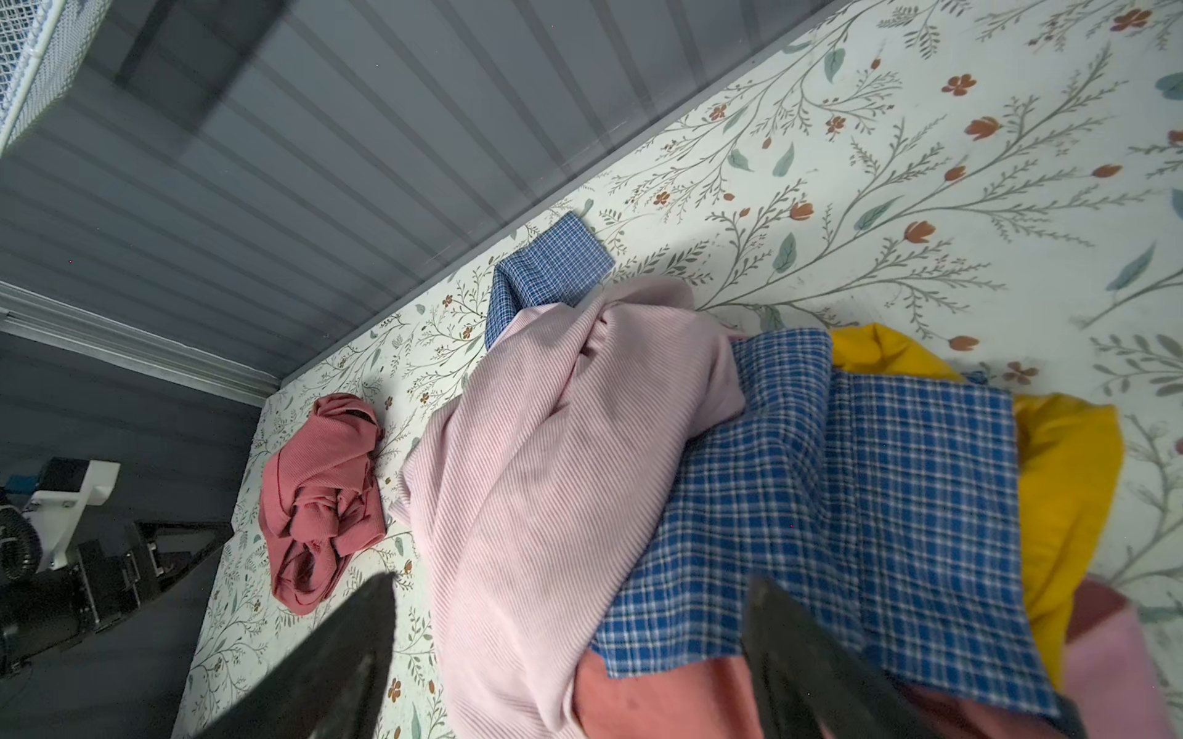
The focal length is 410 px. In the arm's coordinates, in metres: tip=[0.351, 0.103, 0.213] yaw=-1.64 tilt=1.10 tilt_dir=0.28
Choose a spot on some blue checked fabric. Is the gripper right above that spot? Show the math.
Blue checked fabric: at (548, 273)
Where the gripper would land: (657, 601)
Gap right in the picture ≈ -0.142 m
Gap up in the picture ≈ 0.289 m
Picture right, in the arm's axes = (cos(yaw), sin(yaw)) = (cos(-1.64), sin(-1.64)) = (-0.069, -0.998)
Picture up, in the arm's axes = (-sin(yaw), cos(yaw)) = (0.998, -0.069)
Move = gap right × picture right + gap up × picture up = -0.142 × (-0.069, -0.998) + 0.289 × (0.998, -0.069) = (0.298, 0.122) m
Goal = tip + move = (0.351, 0.103) + (0.298, 0.122) = (0.649, 0.225) m
Distance to move = √(0.298² + 0.122²) = 0.322 m
Lined up (within 0.02 m)? 0.322 ≥ 0.02, so no
